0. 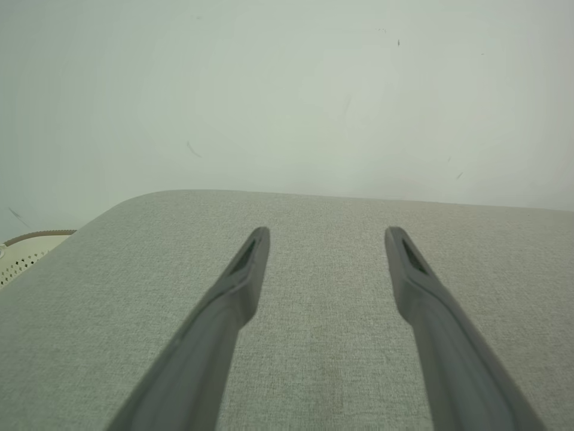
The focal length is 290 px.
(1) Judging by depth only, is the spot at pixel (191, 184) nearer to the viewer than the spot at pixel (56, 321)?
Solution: nope
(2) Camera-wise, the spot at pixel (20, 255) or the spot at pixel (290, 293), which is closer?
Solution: the spot at pixel (290, 293)
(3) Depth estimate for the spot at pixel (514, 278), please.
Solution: 9.9in
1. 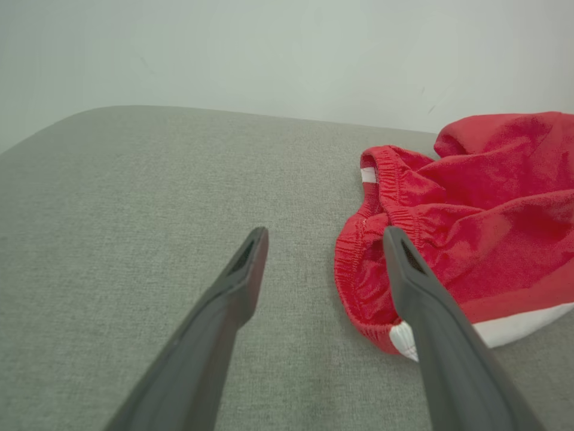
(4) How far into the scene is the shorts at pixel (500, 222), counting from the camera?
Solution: 6.3in
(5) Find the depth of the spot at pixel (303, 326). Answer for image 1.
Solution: 6.3in
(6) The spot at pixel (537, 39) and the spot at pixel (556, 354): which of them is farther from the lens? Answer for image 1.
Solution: the spot at pixel (537, 39)
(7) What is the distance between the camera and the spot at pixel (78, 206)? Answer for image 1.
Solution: 8.9in
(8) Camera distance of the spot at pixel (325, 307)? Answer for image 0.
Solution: 9.2in
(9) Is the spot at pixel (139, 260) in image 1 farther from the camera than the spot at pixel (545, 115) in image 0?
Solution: nope
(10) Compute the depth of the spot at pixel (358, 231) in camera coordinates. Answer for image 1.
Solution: 7.0in
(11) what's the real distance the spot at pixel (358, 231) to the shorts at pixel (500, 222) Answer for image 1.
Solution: 3.4in
